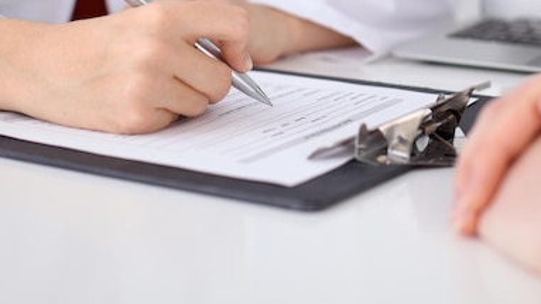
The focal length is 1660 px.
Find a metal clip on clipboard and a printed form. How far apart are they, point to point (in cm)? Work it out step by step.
Metal clip on clipboard: pixel (410, 136), depth ≈ 80.8 cm
Printed form: pixel (226, 130), depth ≈ 84.9 cm
Gap in the image plane ≈ 9.2 cm
Depth gap = 84.9 - 80.8 = 4.1 cm
Straight-line distance = √(gap in the image plane² + depth gap²) = √(9.2² + 4.1²) = 10.1 cm
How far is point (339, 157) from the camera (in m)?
0.794
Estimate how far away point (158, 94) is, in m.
0.840
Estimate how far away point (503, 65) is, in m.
1.052
